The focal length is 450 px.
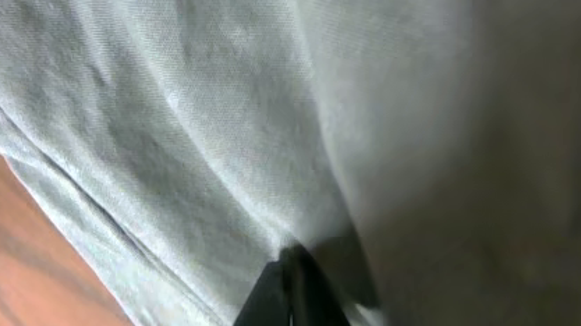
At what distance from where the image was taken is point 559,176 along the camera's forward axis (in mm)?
66

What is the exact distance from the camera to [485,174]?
0.070 m

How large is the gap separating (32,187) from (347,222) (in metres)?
0.091

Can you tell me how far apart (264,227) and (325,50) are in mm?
40

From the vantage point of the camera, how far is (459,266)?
7.9 cm

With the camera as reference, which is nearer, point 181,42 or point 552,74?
point 552,74

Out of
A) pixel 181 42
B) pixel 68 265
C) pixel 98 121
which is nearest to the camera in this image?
pixel 181 42

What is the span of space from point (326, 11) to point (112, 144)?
0.202ft

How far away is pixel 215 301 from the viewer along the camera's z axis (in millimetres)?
108

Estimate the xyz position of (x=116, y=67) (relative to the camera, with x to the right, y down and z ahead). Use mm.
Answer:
(-37, -20, 95)

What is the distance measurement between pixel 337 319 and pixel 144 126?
0.058 meters

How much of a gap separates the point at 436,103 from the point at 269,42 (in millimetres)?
29

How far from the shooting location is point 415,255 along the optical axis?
0.081 meters

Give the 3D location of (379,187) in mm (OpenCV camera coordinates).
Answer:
(15, 4, 77)

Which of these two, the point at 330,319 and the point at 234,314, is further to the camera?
the point at 234,314

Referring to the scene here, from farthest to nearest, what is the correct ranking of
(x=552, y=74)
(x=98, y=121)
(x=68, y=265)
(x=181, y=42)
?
(x=68, y=265) → (x=98, y=121) → (x=181, y=42) → (x=552, y=74)

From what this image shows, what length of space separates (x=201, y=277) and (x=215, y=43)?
0.179 ft

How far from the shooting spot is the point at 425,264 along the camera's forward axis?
0.081 meters

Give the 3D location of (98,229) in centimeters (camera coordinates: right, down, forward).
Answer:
(-5.0, 1.7, 12.0)

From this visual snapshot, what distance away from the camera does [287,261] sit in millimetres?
92

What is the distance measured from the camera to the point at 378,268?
8.5cm

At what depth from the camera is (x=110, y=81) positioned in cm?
9.7

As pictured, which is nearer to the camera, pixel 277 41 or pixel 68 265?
pixel 277 41
